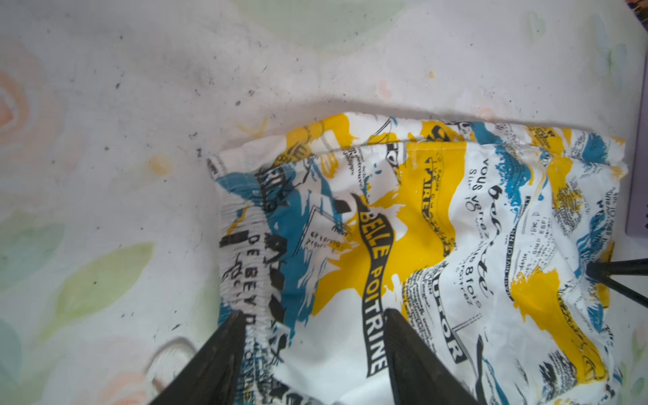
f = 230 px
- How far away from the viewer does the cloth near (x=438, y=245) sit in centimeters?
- 16.7 cm, roughly.
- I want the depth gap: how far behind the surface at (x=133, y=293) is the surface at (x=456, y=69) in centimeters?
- I'd say 9.4 cm.
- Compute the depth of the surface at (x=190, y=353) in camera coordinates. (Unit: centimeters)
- Roughly 14.6 cm from the viewpoint.
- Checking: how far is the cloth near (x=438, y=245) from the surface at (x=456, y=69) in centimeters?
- It's about 17.4 cm.
